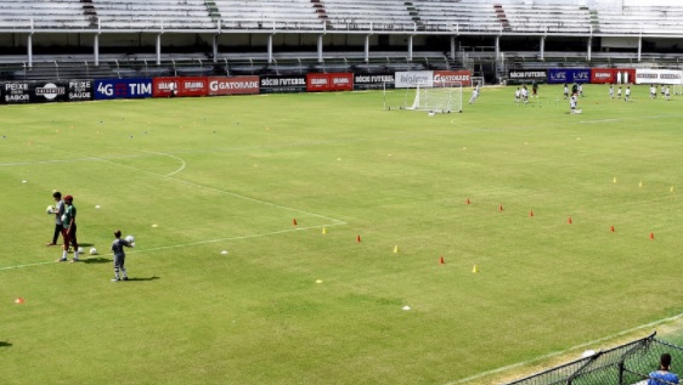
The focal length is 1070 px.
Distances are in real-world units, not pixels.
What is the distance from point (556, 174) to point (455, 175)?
3.69 m

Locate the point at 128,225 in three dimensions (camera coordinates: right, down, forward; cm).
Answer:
(-575, 89, 2939)

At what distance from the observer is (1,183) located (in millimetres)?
36206

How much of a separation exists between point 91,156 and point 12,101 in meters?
26.6

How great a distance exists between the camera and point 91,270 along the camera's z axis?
2446 cm

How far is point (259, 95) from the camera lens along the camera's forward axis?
2972 inches

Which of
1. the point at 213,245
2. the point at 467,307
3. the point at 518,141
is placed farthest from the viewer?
the point at 518,141

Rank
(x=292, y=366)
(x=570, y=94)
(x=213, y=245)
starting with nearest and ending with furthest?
(x=292, y=366), (x=213, y=245), (x=570, y=94)

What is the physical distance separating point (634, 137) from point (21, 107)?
119ft

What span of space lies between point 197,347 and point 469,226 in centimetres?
1183

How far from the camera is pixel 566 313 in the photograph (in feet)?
66.9

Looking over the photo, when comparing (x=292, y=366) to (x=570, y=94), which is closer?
(x=292, y=366)

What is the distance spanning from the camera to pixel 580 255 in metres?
25.2

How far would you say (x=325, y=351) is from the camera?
60.2 feet

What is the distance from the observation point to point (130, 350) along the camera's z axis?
18.6 meters

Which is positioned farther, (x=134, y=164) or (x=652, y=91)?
(x=652, y=91)

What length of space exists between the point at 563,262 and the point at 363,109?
40494 millimetres

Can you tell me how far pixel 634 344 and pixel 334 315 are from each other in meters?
8.16

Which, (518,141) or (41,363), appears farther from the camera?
(518,141)

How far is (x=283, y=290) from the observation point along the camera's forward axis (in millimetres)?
22367

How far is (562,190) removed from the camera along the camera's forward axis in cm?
3461

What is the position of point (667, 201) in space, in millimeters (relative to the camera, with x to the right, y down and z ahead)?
(10133, 264, 32480)

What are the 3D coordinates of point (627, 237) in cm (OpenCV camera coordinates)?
(743, 117, 2723)
